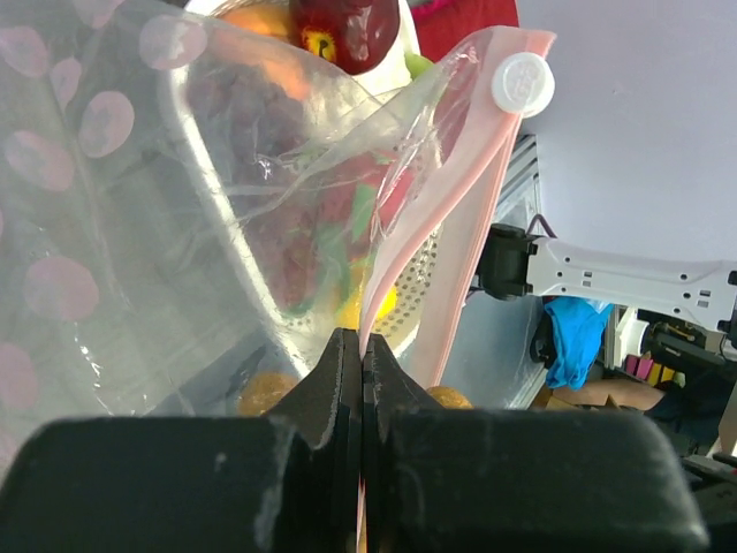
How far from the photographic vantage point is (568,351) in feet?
3.036

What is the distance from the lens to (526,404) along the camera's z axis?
3.358ft

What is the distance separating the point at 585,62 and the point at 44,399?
781mm

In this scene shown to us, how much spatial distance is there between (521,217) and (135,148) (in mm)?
663

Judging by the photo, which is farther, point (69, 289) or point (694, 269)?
point (694, 269)

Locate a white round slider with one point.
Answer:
(521, 84)

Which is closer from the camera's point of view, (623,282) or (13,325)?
(13,325)

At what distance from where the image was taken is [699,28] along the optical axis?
570 millimetres

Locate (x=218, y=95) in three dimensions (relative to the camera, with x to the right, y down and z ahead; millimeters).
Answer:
(-111, -134, 328)

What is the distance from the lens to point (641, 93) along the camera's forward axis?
25.68 inches

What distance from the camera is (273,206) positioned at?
1.177 ft

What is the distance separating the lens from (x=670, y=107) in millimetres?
641

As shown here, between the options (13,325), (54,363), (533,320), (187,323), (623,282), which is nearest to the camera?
(13,325)

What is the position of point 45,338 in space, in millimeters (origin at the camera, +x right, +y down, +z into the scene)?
(-234, 43, 323)

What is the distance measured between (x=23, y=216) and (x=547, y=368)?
98.4cm

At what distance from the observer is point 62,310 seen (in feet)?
1.076

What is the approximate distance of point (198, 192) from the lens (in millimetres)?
346

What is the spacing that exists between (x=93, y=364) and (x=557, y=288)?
464 mm
